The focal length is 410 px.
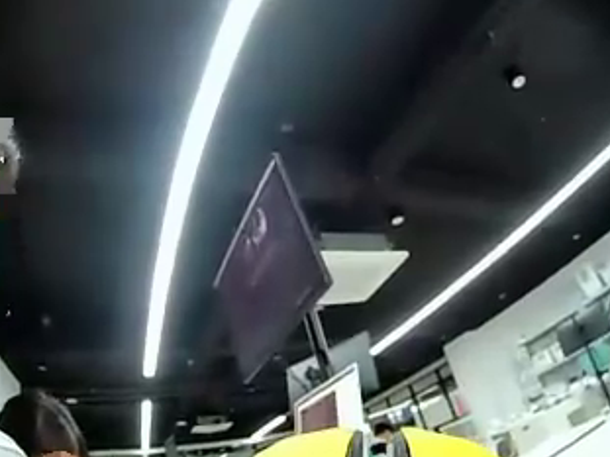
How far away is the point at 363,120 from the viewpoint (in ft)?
9.28

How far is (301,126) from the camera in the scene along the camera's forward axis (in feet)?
9.15

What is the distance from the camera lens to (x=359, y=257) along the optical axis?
3580 mm

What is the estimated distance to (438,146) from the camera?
3.11 meters

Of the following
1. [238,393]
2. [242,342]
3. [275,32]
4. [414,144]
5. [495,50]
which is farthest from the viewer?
[238,393]

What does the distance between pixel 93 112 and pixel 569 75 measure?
3.48 m

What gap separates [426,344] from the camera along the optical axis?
549.6 cm

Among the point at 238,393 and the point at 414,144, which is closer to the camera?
the point at 414,144

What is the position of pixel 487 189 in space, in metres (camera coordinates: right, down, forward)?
(1.705, -0.383, 3.628)

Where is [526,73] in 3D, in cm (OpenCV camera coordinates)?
(160.7, -119.1, 262.2)

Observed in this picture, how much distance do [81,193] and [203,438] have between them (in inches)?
172.30

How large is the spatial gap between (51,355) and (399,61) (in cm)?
508.0

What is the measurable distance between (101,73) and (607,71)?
376.6cm

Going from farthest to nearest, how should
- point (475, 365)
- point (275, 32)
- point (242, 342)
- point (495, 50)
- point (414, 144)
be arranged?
1. point (475, 365)
2. point (414, 144)
3. point (495, 50)
4. point (275, 32)
5. point (242, 342)

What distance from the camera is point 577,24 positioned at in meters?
2.27

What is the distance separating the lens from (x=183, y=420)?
5.71 m

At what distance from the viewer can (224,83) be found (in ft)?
6.20

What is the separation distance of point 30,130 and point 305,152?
1.98 m

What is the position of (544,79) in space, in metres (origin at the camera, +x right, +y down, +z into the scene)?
(1.801, -1.192, 2.673)

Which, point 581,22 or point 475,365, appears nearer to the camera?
point 581,22

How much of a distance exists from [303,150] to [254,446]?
4273mm

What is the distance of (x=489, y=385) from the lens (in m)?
4.73
